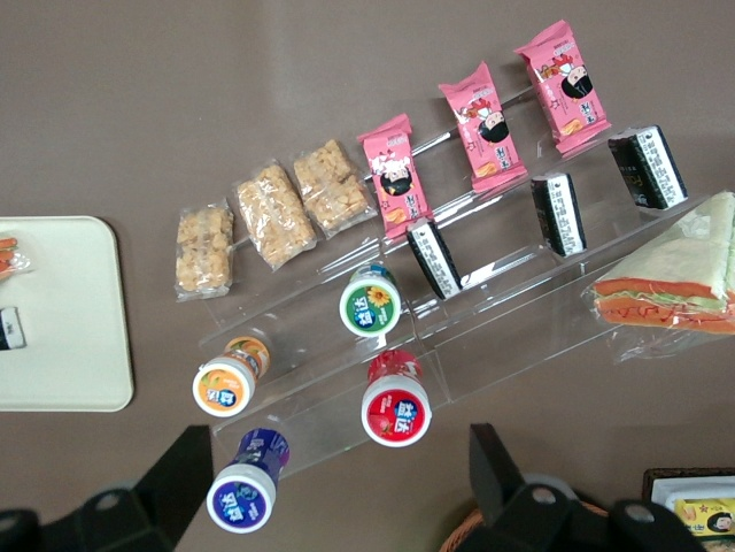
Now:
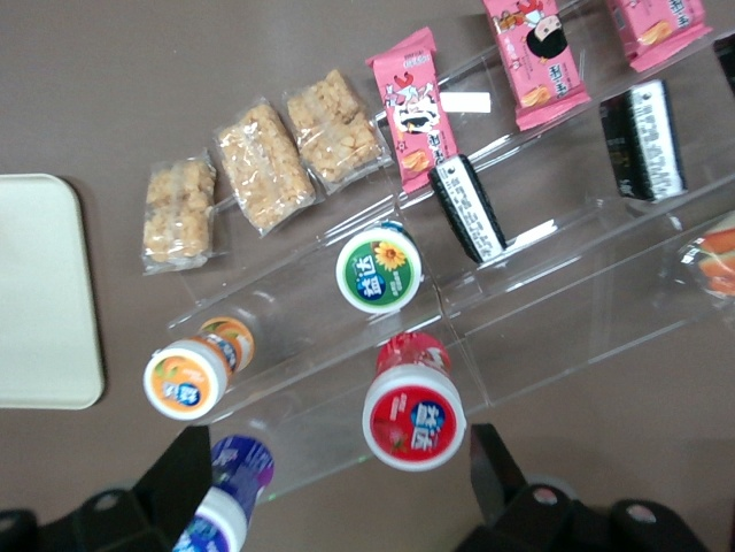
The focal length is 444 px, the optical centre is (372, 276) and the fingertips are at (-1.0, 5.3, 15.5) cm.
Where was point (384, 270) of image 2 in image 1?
[374, 307]
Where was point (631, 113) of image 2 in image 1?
[547, 195]
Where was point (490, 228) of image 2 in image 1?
[451, 274]
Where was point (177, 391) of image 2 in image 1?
[218, 395]
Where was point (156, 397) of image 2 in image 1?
[202, 400]
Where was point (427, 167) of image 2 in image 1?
[405, 220]
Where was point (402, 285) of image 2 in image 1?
[387, 317]
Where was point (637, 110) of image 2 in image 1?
[552, 194]
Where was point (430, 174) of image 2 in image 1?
[407, 231]
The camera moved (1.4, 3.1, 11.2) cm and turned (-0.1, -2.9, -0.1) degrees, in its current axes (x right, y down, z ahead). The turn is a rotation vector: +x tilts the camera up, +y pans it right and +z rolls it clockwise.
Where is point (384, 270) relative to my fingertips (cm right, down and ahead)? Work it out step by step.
In image 1: (374, 307)
Lens distortion: small
Corrected for the turn = (374, 307) rotated by (0.1, 2.9, 0.1) degrees = (396, 306)
Shift in y = 306 − 270 = 36 px
Pixels from centre = 306 − 276 = 30 px
Depth = (focal length × move down − pixels from centre × move ahead) / shift = (444 × 3.1 − 30 × 11.2) / 36 = (1376.4 − 336) / 36 = 1040.4 / 36 = 28.9 cm
Right of the camera = (x − centre x) × depth / focal length = (384 − 372) × 28.9 / 444 = 0.8 cm
Down from the camera = (y − centre y) × depth / focal length = (270 − 276) × 28.9 / 444 = -0.4 cm
Offset = (right, down, depth) − fingertips = (0.8, -0.4, 28.9) − (-1.0, 5.3, 15.5) = (1.8, -5.7, 13.4) cm
Would closing now pinch that exact spot? no
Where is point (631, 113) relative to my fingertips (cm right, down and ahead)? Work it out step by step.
In image 1: (547, 195)
Lens distortion: small
Corrected for the turn = (547, 195) rotated by (0.1, 2.9, 0.1) degrees = (574, 193)
Shift in y = 193 − 113 = 80 px
Pixels from centre = 193 − 276 = -83 px
Depth = (focal length × move down − pixels from centre × move ahead) / shift = (444 × 3.1 − (-83) × 11.2) / 80 = (1376.4 − (-929.6)) / 80 = 2306 / 80 = 28.8 cm
Right of the camera ≈ 16.9 cm
Down from the camera ≈ -10.8 cm
Offset = (right, down, depth) − fingertips = (16.9, -10.8, 28.8) − (-1.0, 5.3, 15.5) = (17.9, -16.1, 13.3) cm
Would closing now pinch that exact spot? no
